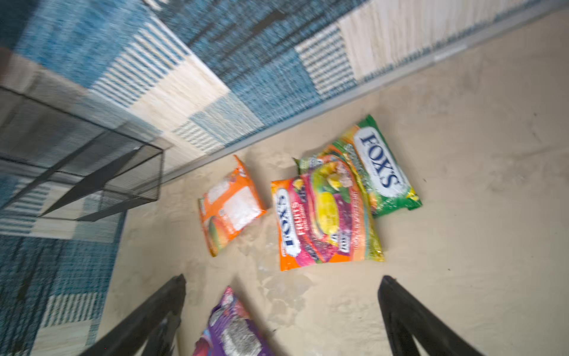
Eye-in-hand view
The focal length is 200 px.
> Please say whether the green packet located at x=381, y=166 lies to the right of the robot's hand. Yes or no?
Yes.
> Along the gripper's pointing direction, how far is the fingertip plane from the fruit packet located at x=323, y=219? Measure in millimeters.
Roughly 153 mm.
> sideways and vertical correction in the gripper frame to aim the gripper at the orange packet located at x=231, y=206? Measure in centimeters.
Left by 9.1 cm, down by 13.2 cm.
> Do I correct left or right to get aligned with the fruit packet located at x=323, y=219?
Right.
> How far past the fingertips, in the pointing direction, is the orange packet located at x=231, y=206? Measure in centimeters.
Roughly 25.5 cm.
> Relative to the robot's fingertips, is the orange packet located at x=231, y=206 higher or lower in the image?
Higher.
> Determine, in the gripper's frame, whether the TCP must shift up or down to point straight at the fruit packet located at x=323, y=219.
Down.
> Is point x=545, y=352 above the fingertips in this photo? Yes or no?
No.
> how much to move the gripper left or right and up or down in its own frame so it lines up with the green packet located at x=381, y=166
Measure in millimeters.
Right by 135 mm, down by 21 mm.
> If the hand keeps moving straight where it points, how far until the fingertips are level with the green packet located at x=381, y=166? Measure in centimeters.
Roughly 17.7 cm.
